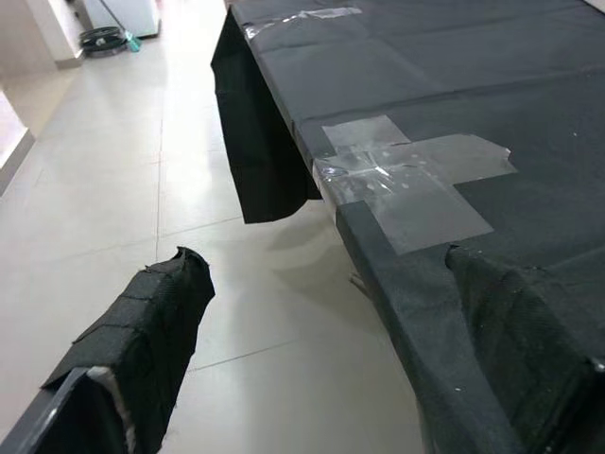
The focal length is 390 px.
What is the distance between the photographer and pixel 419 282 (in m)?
0.189

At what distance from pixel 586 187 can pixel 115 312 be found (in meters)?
0.262

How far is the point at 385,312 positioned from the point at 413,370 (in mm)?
32

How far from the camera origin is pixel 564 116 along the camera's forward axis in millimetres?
300

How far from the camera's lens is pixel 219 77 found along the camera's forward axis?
79.5cm

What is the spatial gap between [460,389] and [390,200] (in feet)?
0.396

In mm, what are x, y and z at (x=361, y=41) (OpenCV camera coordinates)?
(67, -233, 479)

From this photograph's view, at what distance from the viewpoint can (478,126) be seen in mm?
300

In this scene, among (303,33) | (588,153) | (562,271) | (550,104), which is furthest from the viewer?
(303,33)

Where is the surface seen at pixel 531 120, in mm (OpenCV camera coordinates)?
(174, -84, 299)

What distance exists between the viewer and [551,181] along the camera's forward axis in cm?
24.0

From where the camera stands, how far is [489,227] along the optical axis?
21.3 centimetres

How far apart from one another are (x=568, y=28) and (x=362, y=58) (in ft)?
0.835

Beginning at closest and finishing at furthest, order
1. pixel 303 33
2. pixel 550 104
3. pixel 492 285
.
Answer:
1. pixel 492 285
2. pixel 550 104
3. pixel 303 33

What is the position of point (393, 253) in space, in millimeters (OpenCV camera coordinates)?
(46, 13, 205)

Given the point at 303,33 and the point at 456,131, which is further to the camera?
the point at 303,33

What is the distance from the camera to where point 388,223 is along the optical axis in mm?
223

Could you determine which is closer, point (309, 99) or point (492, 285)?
point (492, 285)

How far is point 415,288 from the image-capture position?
186 mm

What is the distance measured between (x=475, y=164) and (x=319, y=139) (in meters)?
0.118

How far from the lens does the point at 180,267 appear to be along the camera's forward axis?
85mm

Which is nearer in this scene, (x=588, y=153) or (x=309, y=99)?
(x=588, y=153)

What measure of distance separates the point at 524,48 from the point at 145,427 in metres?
0.497
